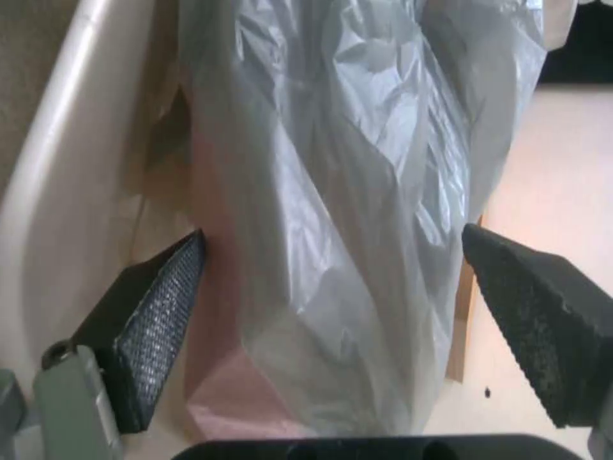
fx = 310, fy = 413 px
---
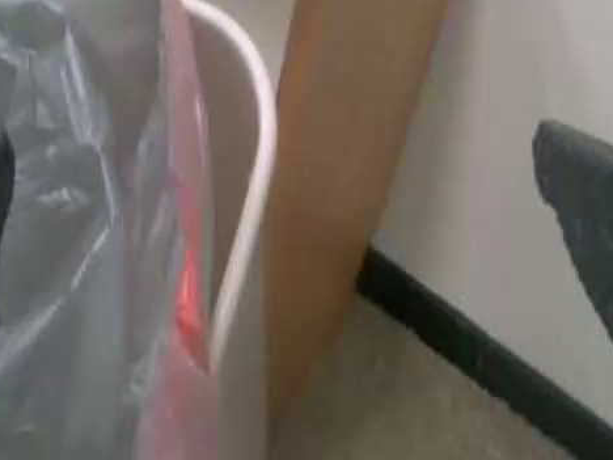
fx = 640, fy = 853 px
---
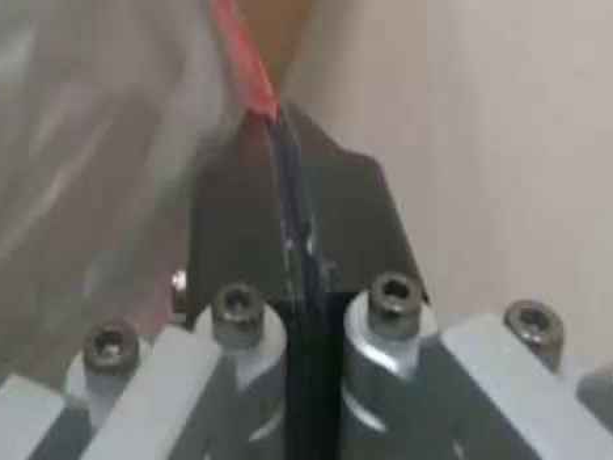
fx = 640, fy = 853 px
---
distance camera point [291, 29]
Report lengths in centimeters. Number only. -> 59.9
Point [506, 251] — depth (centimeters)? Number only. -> 65.0
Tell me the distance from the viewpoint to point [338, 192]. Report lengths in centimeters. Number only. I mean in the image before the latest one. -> 55.4
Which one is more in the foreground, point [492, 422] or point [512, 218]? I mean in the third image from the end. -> point [492, 422]
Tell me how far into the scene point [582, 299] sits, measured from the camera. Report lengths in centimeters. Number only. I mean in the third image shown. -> 63.7
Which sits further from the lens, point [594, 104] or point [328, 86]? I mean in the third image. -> point [328, 86]
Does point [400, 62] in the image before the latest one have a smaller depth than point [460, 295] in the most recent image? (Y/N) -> Y
